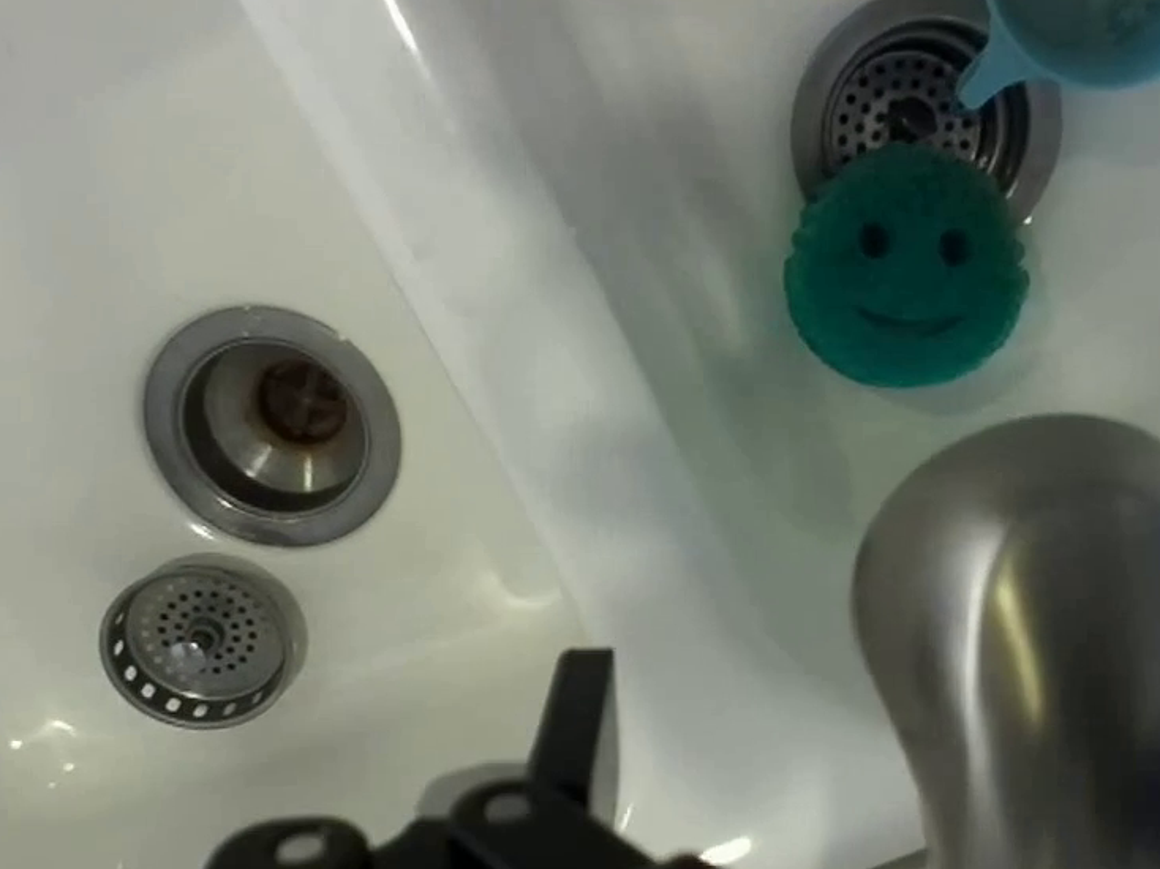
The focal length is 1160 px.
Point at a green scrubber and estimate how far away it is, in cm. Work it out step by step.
Position in the image: (903, 261)
Endpoints: (866, 382), (950, 157)
Apparent span = √((950 − 866)² + (382 − 157)²) = 240 px
Real span ≈ 9.6 cm
Distance from the camera = focal length × real span ÷ apparent span = 1160 × 9.6 ÷ 240 = 46.4 cm
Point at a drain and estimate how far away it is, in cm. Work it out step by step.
Position in the image: (874, 98)
Endpoints: (801, 82), (1059, 109)
Apparent span = √((1059 − 801)² + (109 − 82)²) = 259 px
Real span ≈ 11.0 cm
Distance from the camera = focal length × real span ÷ apparent span = 1160 × 11.0 ÷ 259 = 49.3 cm
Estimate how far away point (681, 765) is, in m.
0.396
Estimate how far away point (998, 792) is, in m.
0.144
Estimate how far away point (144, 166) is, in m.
0.475
